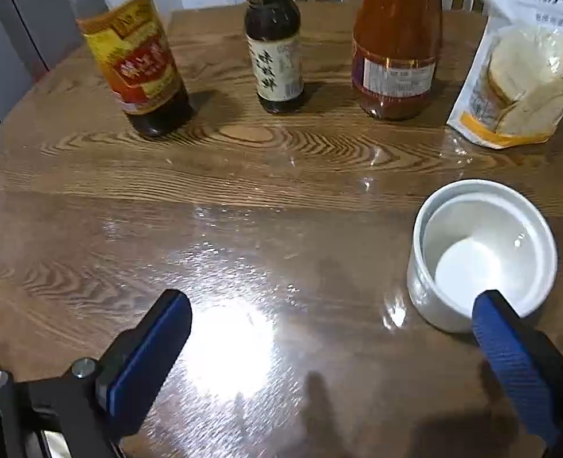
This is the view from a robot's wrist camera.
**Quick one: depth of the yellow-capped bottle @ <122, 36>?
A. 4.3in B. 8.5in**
B

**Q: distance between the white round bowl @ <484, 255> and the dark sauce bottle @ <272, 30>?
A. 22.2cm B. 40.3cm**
A

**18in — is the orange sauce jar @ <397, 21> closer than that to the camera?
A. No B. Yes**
B

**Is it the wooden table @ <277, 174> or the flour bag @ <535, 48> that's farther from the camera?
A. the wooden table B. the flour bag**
A

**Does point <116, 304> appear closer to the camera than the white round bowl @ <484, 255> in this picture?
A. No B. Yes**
A

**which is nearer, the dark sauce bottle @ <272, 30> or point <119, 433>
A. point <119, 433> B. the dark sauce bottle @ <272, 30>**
A

